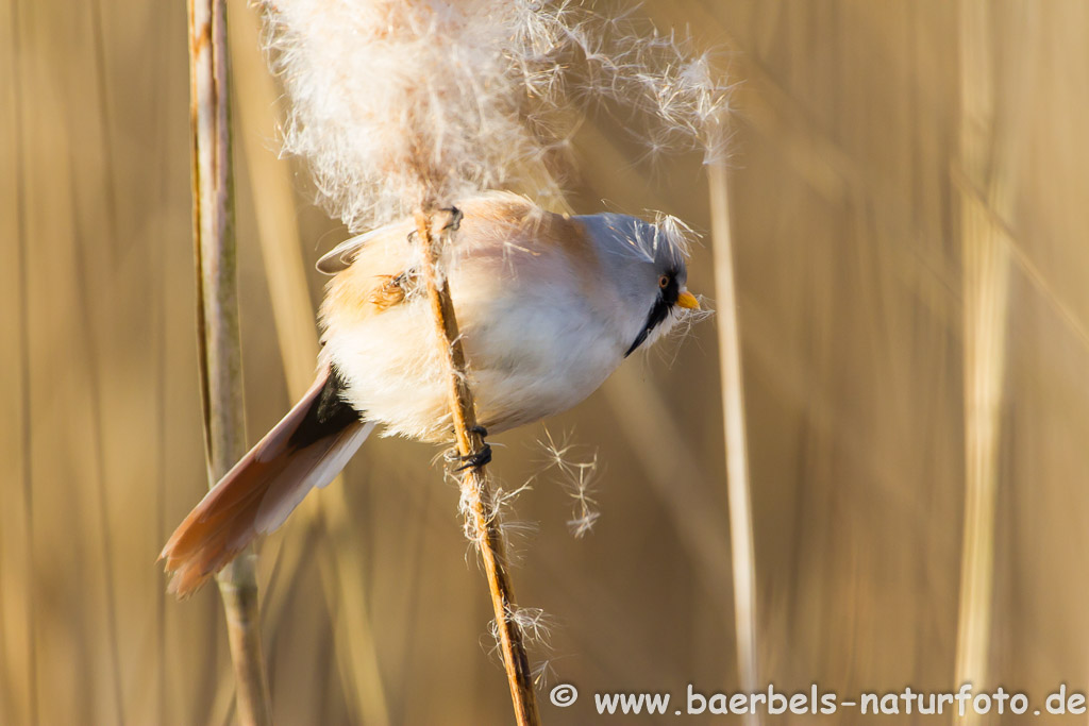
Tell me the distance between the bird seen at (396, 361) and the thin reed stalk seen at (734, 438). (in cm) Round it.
About 8 centimeters
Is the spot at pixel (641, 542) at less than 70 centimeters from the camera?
Yep
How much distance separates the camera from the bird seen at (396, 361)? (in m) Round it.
About 0.25 meters
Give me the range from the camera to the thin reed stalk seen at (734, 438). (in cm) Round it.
About 26 centimeters
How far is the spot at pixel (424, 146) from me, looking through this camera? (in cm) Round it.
About 20 centimeters
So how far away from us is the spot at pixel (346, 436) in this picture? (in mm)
About 278 millimeters
